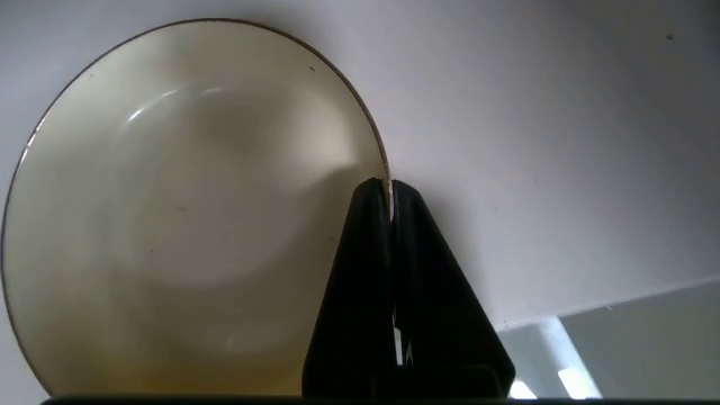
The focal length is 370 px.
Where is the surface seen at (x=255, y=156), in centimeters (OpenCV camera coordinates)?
(-4.7, -2.0, 16.9)

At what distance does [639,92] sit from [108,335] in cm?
23.6

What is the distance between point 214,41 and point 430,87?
0.09 metres

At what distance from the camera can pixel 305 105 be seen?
0.16 meters

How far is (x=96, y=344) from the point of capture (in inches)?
5.93

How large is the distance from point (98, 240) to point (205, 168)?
57mm

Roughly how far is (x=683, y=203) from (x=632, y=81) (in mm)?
50

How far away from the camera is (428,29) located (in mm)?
157

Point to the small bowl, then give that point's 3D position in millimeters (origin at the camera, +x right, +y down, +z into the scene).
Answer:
[191, 203], at (-78, 1, 171)

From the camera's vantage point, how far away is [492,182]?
0.477 feet

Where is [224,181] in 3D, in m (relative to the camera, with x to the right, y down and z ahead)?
(-0.062, -0.009, 0.171)

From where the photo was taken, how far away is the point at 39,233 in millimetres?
154

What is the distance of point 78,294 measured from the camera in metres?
0.16

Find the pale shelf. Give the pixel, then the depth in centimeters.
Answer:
(540, 135), 14.4 centimeters

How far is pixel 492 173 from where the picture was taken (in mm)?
146

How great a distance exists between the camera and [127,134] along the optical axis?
17.1 cm
